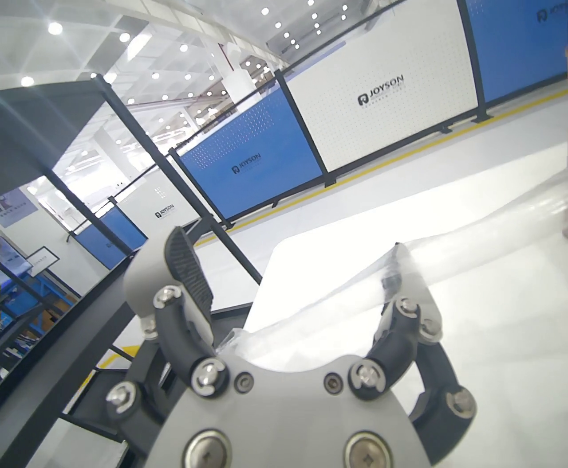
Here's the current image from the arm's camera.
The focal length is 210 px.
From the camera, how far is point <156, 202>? 2656mm.
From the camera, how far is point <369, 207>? 1577mm.
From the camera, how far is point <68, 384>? 227mm.
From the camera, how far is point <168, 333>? 71mm.
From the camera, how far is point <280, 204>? 2607mm.
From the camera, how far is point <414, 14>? 1471mm.
